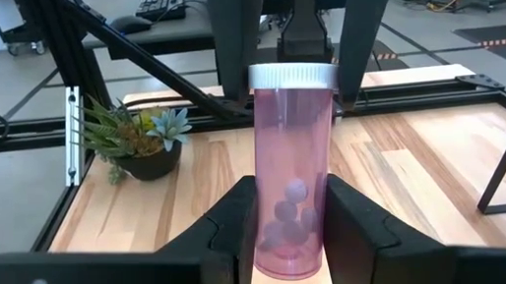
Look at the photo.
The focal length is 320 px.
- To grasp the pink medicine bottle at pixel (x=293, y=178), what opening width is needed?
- 21 millimeters
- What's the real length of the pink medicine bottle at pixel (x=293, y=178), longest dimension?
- 63 millimeters
